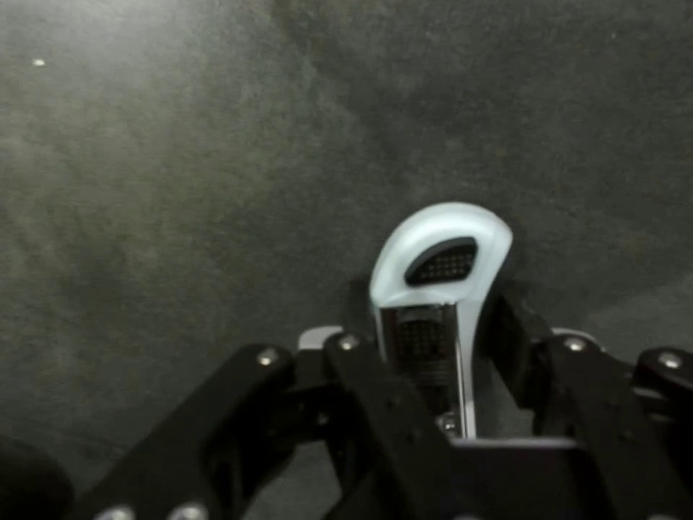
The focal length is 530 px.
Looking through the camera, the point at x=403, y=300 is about 15.4 centimetres away.
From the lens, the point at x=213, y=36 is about 14.7 centimetres away.
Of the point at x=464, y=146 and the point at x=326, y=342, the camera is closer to the point at x=326, y=342.
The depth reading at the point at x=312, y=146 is 15.7 centimetres.
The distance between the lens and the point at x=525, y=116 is 15.0 centimetres.
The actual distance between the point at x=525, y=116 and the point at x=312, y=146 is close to 6.1 centimetres.
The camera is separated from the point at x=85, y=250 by 17.5 centimetres.
